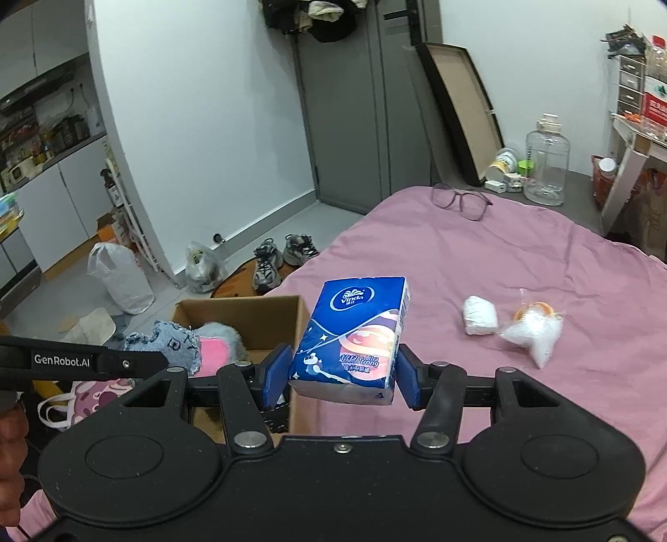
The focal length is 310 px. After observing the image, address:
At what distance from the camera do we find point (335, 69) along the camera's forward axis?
121.4 cm

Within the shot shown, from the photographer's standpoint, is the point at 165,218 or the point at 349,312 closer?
the point at 349,312

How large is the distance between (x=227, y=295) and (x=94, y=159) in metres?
1.632

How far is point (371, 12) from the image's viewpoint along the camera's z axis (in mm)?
922

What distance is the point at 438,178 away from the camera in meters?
0.749

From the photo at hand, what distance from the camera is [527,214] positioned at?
542mm

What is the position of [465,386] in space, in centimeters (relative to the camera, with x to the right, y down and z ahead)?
(3.5, 3.2, 8.0)

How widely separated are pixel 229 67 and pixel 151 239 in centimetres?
84.3

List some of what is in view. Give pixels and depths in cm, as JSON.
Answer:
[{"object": "blue tissue pack", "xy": [354, 338], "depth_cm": 13.5}]

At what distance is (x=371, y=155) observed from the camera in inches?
54.61

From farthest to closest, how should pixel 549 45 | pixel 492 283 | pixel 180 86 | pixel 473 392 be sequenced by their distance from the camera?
pixel 180 86 → pixel 549 45 → pixel 492 283 → pixel 473 392

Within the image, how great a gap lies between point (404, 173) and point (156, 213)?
3.555 ft

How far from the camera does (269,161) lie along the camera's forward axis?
4.784 feet

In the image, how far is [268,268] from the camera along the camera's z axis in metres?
1.195

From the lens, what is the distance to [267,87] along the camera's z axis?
4.157 ft

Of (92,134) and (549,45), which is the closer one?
(549,45)

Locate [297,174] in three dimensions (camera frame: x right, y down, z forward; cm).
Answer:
(-24.7, -54.8, 162.9)

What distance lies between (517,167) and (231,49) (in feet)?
4.052
